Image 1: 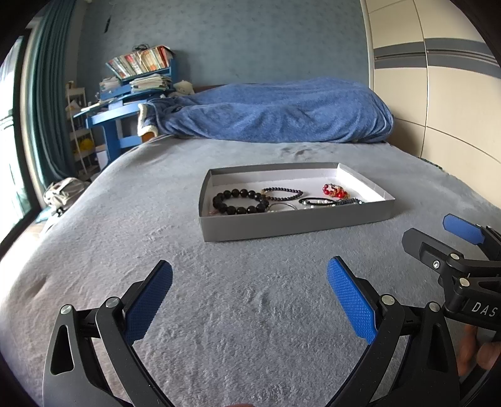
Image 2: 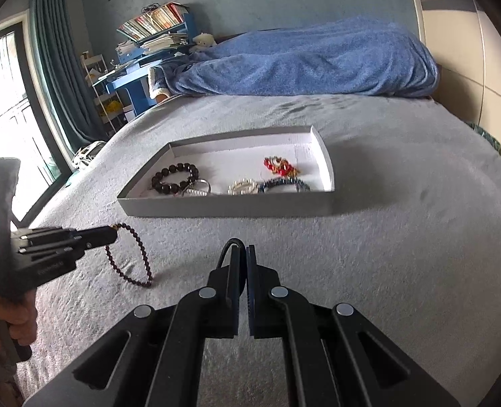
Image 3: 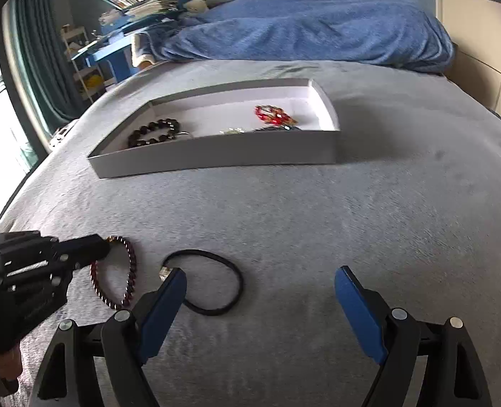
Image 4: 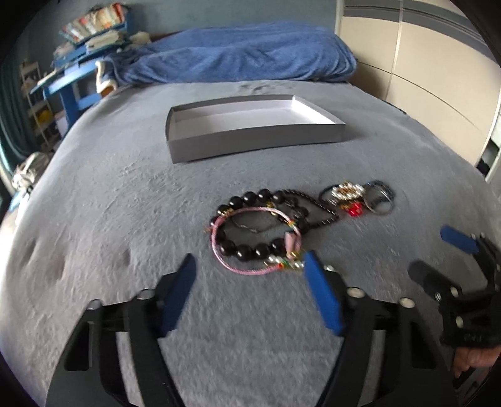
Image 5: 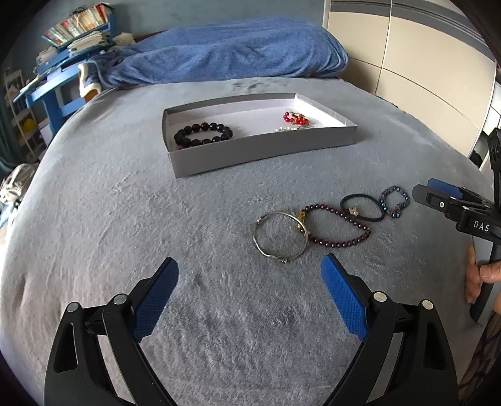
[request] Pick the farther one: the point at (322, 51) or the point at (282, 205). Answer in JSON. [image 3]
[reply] {"estimate": "point at (322, 51)"}
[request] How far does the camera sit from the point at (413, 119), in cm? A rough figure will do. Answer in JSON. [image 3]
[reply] {"estimate_cm": 26}
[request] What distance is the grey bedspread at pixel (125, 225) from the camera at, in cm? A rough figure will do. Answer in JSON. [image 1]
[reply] {"estimate_cm": 26}
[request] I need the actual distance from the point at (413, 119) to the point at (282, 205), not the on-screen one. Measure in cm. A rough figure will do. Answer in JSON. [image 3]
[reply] {"estimate_cm": 28}
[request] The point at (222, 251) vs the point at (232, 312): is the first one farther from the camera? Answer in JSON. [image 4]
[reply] {"estimate": true}
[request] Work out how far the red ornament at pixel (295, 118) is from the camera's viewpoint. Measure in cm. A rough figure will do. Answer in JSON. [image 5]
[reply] {"estimate_cm": 32}
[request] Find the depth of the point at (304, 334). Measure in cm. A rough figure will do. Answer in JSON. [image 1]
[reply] {"estimate_cm": 13}
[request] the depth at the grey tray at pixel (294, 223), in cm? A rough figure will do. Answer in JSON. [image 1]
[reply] {"estimate_cm": 23}
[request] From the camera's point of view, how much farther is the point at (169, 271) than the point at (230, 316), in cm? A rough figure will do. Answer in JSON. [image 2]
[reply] {"estimate_cm": 13}
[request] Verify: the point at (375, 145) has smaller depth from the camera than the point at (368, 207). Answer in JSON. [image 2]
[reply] {"estimate": false}
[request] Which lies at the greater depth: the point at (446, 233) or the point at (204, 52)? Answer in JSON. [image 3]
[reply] {"estimate": "point at (204, 52)"}
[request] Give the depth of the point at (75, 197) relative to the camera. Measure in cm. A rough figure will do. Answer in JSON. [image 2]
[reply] {"estimate_cm": 36}
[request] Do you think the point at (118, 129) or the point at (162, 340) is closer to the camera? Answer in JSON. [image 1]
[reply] {"estimate": "point at (162, 340)"}
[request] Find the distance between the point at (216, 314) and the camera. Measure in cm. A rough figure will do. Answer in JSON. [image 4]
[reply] {"estimate_cm": 13}
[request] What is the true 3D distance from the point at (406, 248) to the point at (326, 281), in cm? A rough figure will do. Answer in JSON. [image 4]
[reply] {"estimate_cm": 16}
